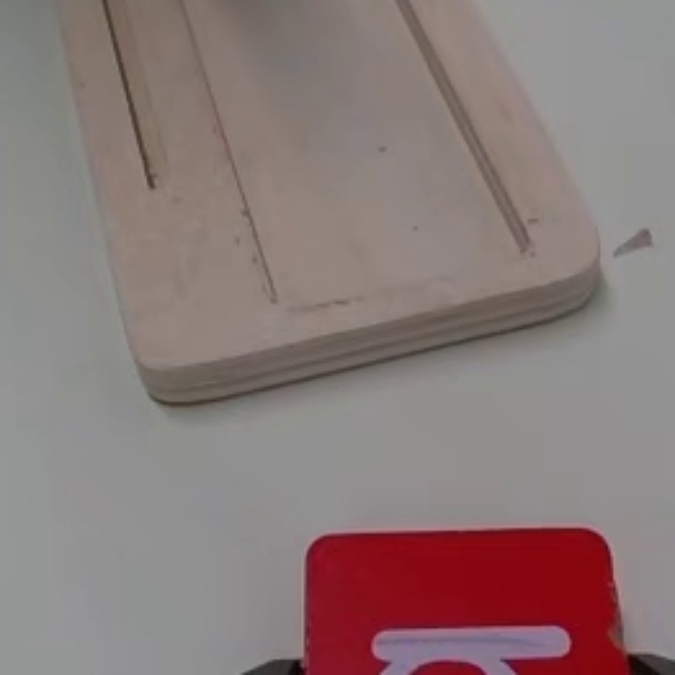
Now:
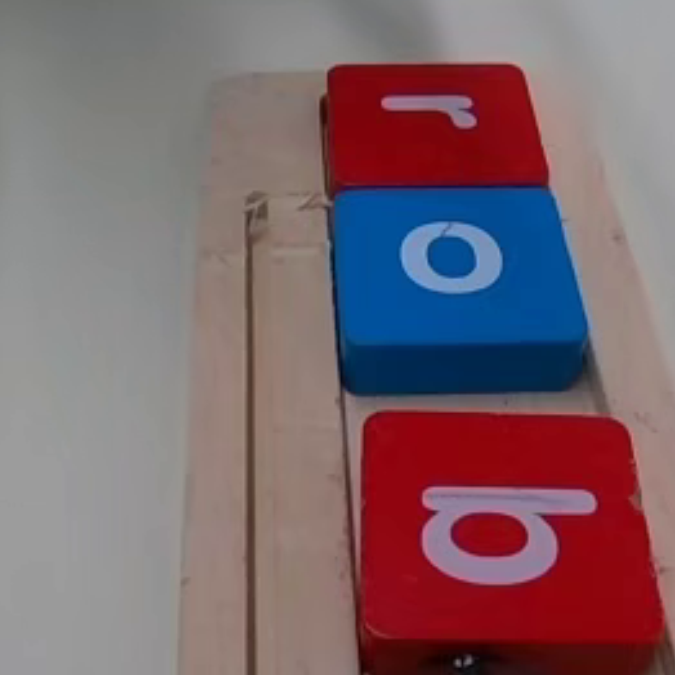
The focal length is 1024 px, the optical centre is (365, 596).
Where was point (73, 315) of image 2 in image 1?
out of view
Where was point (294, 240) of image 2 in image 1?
out of view
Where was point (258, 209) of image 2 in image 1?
out of view
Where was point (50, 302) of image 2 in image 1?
out of view
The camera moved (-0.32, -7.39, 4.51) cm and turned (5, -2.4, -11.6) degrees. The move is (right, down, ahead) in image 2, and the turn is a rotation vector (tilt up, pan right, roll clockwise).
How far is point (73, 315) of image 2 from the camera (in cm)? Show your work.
In image 1: out of view, so can't triangulate
Depth by eye ~ 14.4 cm
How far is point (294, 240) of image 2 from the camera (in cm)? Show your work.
In image 1: out of view, so can't triangulate
Depth by eye ~ 14.5 cm
